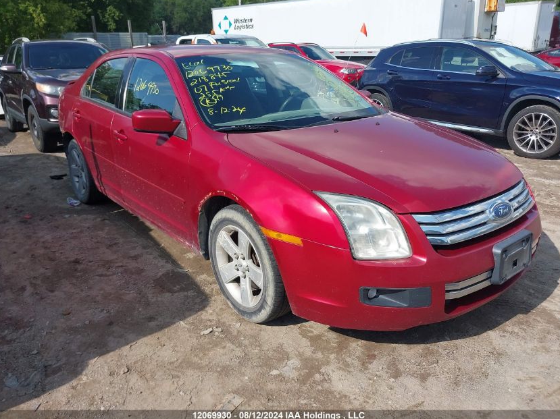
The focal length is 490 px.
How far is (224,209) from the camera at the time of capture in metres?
3.06

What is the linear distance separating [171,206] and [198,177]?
53 cm

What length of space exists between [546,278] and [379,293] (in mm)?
1788

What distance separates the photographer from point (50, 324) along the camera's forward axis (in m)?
3.22

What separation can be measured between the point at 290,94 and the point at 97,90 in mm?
2083

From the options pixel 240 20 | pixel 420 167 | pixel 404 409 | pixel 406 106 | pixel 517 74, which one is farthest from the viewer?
pixel 240 20

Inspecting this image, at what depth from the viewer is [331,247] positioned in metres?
2.52

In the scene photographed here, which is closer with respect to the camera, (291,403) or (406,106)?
(291,403)

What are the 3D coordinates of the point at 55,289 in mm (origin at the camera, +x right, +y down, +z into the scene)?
(-1686, 597, 3681)

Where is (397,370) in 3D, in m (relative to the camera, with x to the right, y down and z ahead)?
(0.65, 0.89, 2.70)

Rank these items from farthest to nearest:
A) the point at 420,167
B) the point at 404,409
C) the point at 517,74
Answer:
the point at 517,74
the point at 420,167
the point at 404,409

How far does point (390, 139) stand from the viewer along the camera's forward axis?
3.31 meters

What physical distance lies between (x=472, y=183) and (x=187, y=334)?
194 cm

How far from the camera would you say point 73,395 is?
257 cm

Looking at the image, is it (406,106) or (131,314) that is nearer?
(131,314)

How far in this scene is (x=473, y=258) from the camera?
8.45 feet

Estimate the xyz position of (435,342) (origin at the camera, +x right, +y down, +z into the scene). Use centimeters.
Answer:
(93, 80, 293)

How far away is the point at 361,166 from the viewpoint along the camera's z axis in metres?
2.83

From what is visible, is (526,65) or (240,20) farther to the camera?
(240,20)

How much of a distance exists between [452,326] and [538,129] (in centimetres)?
523

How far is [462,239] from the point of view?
2565 millimetres

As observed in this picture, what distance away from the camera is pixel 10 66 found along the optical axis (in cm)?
766

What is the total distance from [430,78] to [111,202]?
18.4ft
